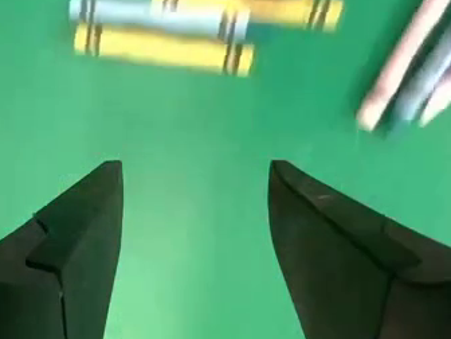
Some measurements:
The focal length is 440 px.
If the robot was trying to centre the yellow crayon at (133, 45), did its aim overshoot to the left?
no
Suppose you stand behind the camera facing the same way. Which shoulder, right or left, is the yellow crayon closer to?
left
